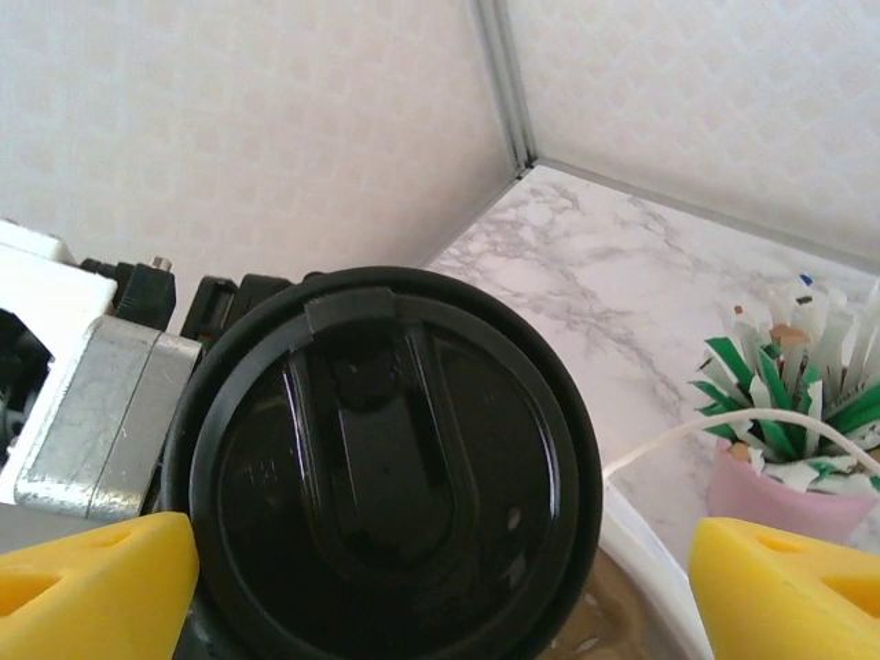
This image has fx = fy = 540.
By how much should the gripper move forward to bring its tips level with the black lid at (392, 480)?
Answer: about 0.6 cm
